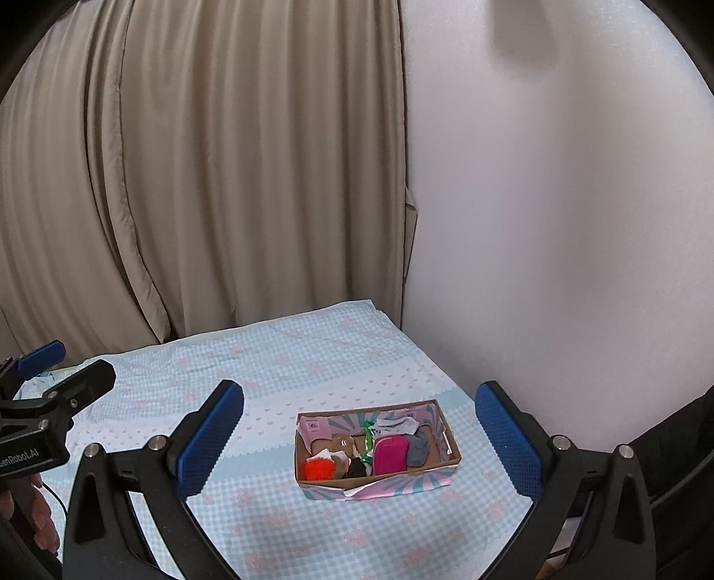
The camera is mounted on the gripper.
3D distance between the spot at pixel (581, 373) and the spot at pixel (485, 169): 60.0cm.
3D distance between the spot at pixel (187, 279) and the spot at pixel (502, 330): 110.7cm.
3D distance between the spot at pixel (157, 182) and the spot at pixel (286, 200): 50.6cm.
camera distance the spot at pixel (286, 200) minus the spot at pixel (485, 169): 28.2cm.
